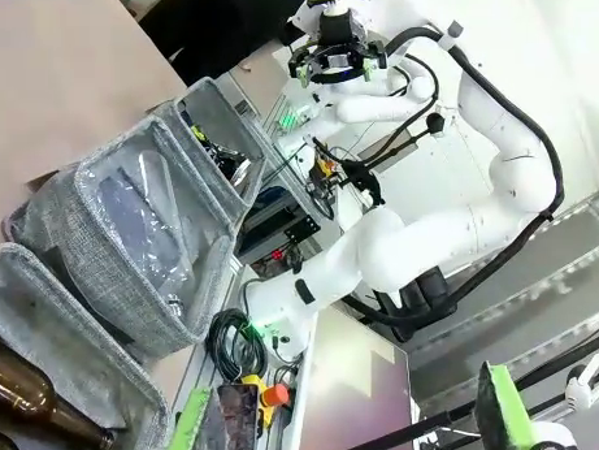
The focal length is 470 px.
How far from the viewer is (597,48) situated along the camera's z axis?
2809mm

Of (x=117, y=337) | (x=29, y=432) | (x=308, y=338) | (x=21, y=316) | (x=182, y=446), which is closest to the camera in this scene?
(x=182, y=446)

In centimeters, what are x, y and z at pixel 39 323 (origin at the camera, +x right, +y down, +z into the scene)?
(-23.4, 8.6, 37.4)

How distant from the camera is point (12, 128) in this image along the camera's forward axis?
48.7 cm

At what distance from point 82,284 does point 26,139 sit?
225mm

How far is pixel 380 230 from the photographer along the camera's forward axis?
939 millimetres

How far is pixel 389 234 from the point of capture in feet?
3.011

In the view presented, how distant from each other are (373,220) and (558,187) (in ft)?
1.269

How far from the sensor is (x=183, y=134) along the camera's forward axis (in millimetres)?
719

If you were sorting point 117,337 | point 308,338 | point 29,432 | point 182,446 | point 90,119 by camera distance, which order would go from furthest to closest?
point 308,338 → point 90,119 → point 117,337 → point 29,432 → point 182,446

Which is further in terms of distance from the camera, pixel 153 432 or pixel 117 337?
pixel 117 337

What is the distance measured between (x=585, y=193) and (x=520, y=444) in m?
4.549

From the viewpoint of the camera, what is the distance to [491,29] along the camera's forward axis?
3.218 metres

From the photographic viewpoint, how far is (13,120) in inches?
19.47

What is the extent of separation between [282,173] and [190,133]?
1.424 metres

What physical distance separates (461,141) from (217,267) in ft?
10.059

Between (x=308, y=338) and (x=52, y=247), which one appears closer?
(x=52, y=247)

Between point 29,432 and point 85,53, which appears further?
point 85,53

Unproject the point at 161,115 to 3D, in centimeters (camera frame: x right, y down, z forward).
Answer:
(-21.2, -17.5, 70.3)

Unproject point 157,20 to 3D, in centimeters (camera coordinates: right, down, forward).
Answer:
(-48.5, -73.4, 151.3)

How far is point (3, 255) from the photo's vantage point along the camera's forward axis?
32.9 cm

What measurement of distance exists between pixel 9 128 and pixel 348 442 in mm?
896

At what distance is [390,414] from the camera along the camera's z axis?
1189 mm
